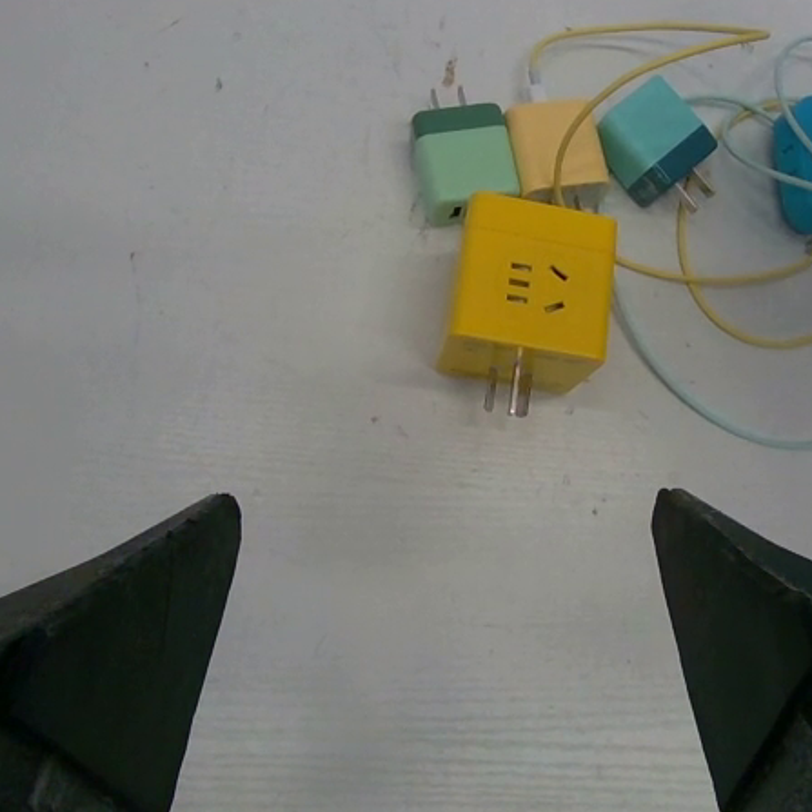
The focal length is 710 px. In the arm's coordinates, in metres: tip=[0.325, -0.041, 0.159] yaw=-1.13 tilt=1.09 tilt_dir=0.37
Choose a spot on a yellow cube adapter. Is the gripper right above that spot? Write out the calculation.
Yellow cube adapter: at (534, 278)
Where the gripper would land: (415, 532)
Error right in the picture: about 0.039 m
Error up in the picture: about 0.089 m
Picture right, in the arm's axes = (cos(yaw), sin(yaw)) = (cos(-1.13), sin(-1.13)) = (0.427, -0.904)
Picture up, in the arm's axes = (-sin(yaw), cos(yaw)) = (0.904, 0.427)
Move = error right * picture right + error up * picture up = 0.039 * (0.427, -0.904) + 0.089 * (0.904, 0.427) = (0.097, 0.003) m
New position = tip + move = (0.325, -0.041) + (0.097, 0.003) = (0.422, -0.038) m
Distance to move = sqrt(0.097^2 + 0.003^2) = 0.097 m
Lined up (within 0.02 m)? 0.097 >= 0.02, so no
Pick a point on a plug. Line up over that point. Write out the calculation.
Plug: at (654, 138)
Where the gripper would land: (415, 532)
Error right in the picture: about 0.103 m
Error up in the picture: about 0.173 m
Picture right, in the arm's axes = (cos(yaw), sin(yaw)) = (cos(-1.13), sin(-1.13)) = (0.427, -0.904)
Picture up, in the arm's axes = (-sin(yaw), cos(yaw)) = (0.904, 0.427)
Move = error right * picture right + error up * picture up = 0.103 * (0.427, -0.904) + 0.173 * (0.904, 0.427) = (0.200, -0.019) m
New position = tip + move = (0.325, -0.041) + (0.200, -0.019) = (0.525, -0.060) m
Distance to move = sqrt(0.200^2 + (-0.019)^2) = 0.201 m
Lined up before the move (within 0.02 m)? 0.201 >= 0.02, so no
